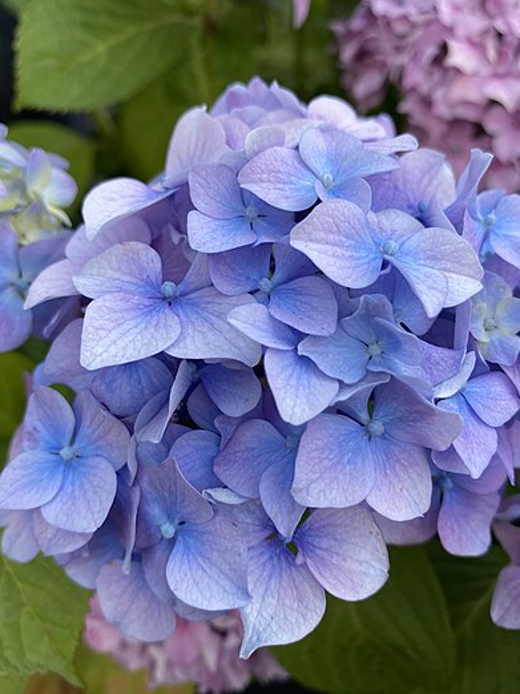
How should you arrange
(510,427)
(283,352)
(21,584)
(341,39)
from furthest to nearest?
(341,39)
(21,584)
(510,427)
(283,352)

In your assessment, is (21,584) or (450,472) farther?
(21,584)

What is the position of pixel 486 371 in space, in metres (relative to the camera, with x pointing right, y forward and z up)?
(0.10, 0.41, -0.01)

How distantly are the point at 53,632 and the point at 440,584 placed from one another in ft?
0.78

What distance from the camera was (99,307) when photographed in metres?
0.38

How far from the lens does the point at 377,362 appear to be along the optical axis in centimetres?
37

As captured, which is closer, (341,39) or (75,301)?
(75,301)

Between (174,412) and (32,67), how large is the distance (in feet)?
1.21

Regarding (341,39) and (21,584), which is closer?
(21,584)

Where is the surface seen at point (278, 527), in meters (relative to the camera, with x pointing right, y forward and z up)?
(0.01, 0.37, -0.07)

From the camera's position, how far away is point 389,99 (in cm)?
78

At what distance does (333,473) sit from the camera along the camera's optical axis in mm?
361

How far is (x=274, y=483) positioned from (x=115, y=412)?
8 cm

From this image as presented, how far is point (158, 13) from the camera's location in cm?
75

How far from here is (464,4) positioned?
2.13 feet

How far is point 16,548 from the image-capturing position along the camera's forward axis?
44 centimetres

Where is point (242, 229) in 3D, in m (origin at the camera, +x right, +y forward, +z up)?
(-0.01, 0.39, 0.05)

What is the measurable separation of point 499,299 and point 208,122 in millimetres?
154

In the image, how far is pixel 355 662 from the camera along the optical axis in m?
0.57

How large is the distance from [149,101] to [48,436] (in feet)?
1.64

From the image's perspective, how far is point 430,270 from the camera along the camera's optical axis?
37cm

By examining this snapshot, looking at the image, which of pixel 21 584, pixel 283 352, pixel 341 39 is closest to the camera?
pixel 283 352

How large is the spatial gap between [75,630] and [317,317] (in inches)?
9.6
